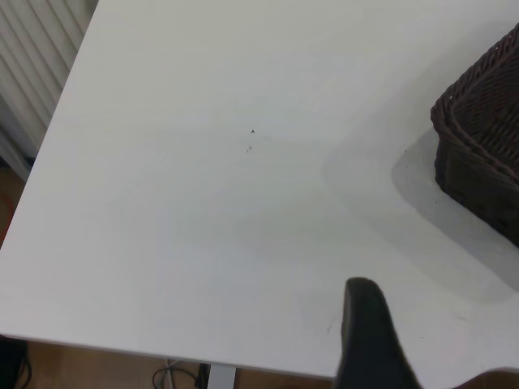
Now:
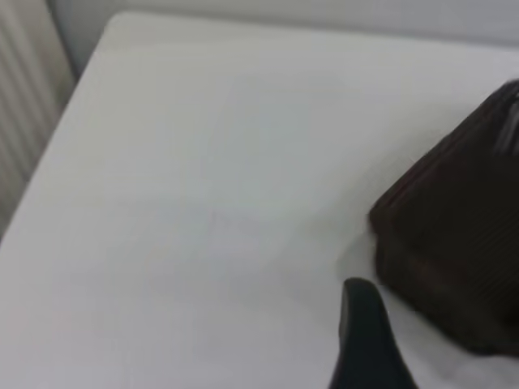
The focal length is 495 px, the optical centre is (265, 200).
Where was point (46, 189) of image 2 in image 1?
[80, 98]
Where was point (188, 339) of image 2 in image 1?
[234, 250]
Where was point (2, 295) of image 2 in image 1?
[45, 207]
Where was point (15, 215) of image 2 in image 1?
[51, 126]
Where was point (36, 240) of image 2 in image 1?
[74, 151]
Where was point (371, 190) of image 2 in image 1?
[430, 88]
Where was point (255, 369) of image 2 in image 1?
[304, 278]
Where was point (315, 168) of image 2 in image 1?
[366, 66]
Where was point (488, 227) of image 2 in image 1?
out of view
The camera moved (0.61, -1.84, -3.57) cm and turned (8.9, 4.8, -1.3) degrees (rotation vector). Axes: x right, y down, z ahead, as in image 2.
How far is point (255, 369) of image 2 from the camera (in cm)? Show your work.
In image 1: (304, 278)
Lens distortion: small
Corrected for the turn = (304, 278) rotated by (-8.9, -4.8, 1.3) degrees = (260, 360)
Shift in y = 360 - 369 = -9 px, too small to triangulate
Depth by eye ≈ 46.0 cm
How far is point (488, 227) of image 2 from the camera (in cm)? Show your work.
In image 1: out of view, so can't triangulate
Depth by eye ≈ 54.4 cm
